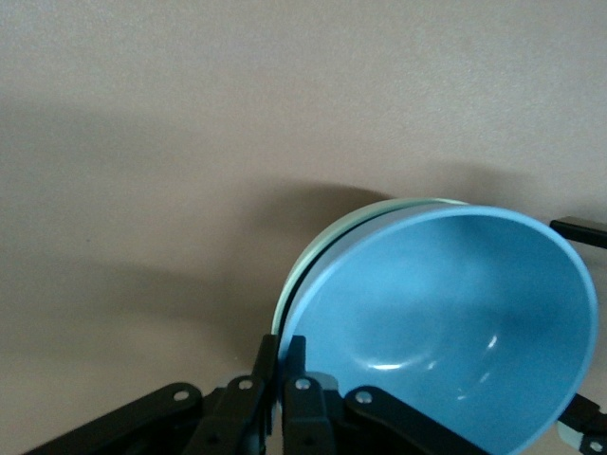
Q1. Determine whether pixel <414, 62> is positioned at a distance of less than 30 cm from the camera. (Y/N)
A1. Y

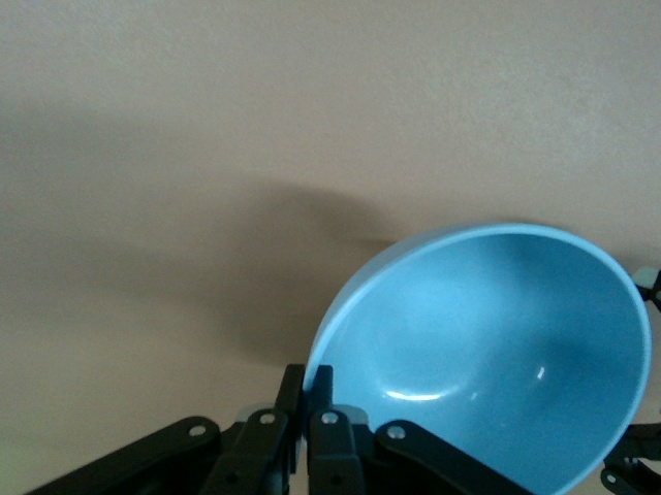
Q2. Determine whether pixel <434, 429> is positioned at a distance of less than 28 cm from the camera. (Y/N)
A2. Y

